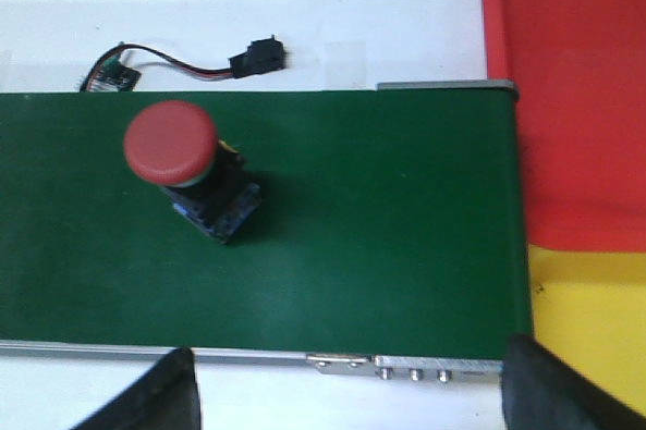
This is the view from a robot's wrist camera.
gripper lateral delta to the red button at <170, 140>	7.3 centimeters to the left
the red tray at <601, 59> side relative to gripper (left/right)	right
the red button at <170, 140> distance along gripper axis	11.5 centimeters
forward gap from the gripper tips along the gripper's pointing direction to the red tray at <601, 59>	30.3 centimeters
